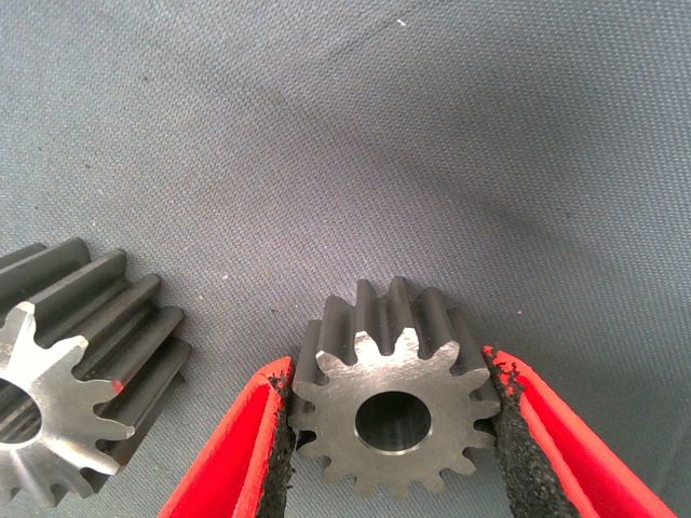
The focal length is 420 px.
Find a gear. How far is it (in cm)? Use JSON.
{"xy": [390, 404], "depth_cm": 8.9}
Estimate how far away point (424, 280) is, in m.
0.098
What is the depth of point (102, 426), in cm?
7.8
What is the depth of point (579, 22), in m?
0.079
